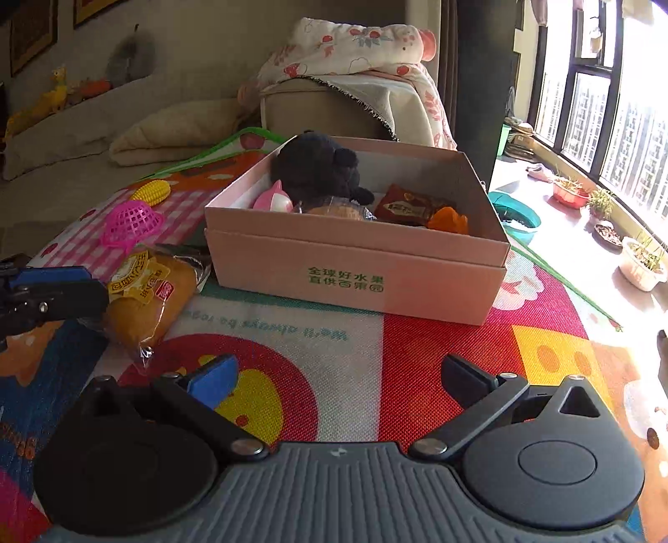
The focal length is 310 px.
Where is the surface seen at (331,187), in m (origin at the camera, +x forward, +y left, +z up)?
(0.269, 0.006, 0.084)

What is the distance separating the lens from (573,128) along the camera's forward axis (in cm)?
201.8

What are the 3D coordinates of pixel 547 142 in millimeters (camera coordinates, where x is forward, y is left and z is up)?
(2436, -2149, 1427)

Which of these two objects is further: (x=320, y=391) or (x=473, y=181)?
(x=473, y=181)

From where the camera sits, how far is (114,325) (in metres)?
0.158

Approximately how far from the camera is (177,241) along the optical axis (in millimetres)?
282

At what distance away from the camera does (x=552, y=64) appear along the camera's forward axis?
2.034m

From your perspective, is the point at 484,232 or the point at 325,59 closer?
the point at 484,232

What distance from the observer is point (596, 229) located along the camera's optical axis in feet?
4.696

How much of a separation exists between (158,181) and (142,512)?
40.6 centimetres

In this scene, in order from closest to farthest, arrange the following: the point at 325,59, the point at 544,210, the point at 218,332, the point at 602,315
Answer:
the point at 218,332, the point at 602,315, the point at 325,59, the point at 544,210

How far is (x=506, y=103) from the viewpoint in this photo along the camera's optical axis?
2.651ft

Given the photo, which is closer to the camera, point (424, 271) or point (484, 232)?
point (424, 271)

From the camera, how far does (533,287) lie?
240mm

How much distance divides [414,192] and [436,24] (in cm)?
60.7

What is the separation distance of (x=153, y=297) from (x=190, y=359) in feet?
0.157

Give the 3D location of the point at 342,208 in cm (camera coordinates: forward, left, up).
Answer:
(23.7, -0.3, 5.6)

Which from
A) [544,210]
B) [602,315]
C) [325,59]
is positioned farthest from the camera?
[544,210]

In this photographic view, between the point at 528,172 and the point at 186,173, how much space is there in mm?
2701

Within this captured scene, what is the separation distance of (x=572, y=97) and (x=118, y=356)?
340.3cm

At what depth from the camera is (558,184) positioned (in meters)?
1.757

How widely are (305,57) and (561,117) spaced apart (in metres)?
3.035

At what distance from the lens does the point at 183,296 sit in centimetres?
20.1
